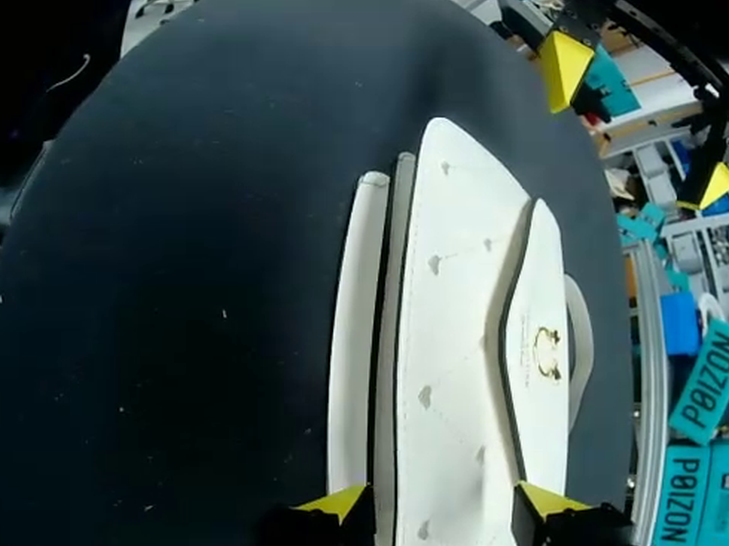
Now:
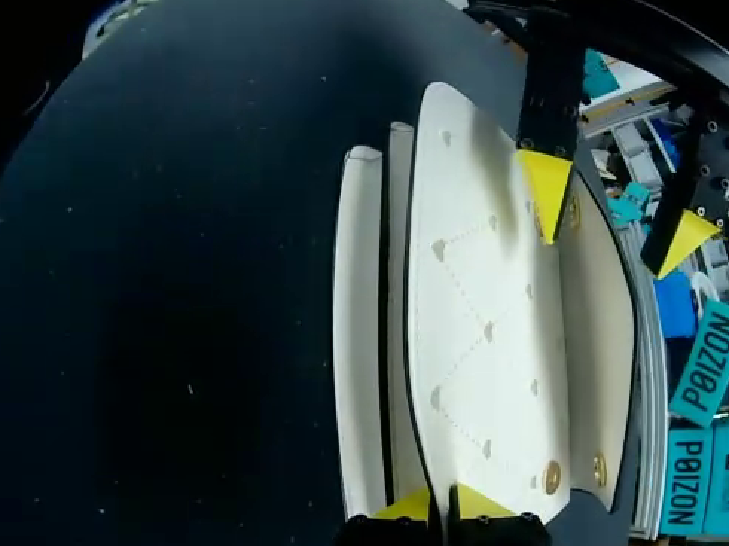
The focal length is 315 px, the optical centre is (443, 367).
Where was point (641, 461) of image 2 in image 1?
[637, 476]
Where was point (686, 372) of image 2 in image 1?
[687, 389]
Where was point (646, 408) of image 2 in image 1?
[645, 422]
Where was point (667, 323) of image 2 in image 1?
[670, 340]
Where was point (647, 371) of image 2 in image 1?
[648, 386]
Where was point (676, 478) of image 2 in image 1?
[671, 494]
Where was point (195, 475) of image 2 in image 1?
[215, 385]
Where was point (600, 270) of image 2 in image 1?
moved
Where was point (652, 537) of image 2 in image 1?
out of view
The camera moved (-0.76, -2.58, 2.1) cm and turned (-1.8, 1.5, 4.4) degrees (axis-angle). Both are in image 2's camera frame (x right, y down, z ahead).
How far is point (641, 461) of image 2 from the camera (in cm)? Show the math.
In image 1: (637, 476)
Lens distortion: too large to triangulate
Estimated depth ~ 77.5 cm
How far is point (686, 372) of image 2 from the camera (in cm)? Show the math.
In image 1: (687, 389)
Lens distortion: too large to triangulate
Estimated depth ~ 69.7 cm
